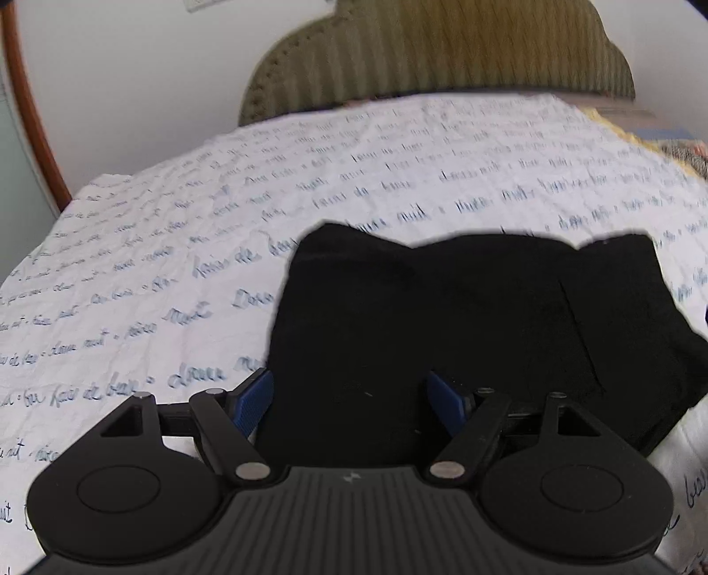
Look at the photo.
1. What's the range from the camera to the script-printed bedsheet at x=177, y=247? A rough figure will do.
Along the camera's viewing axis, the script-printed bedsheet at x=177, y=247 is 14in out.
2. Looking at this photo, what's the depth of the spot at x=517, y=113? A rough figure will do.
The camera is separated from the spot at x=517, y=113 by 23in.
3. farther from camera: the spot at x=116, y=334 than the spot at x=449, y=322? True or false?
True.
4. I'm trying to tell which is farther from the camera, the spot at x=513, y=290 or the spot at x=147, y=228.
Of the spot at x=513, y=290 and the spot at x=147, y=228, the one with the larger depth is the spot at x=147, y=228.
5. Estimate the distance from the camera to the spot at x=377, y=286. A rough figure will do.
The spot at x=377, y=286 appears at a camera distance of 8in.
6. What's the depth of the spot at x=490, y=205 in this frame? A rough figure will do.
From where the picture was taken, the spot at x=490, y=205 is about 12in away.
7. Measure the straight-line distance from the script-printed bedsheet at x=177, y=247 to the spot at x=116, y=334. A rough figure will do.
In the real scene, the script-printed bedsheet at x=177, y=247 and the spot at x=116, y=334 are separated by 5in, point to point.
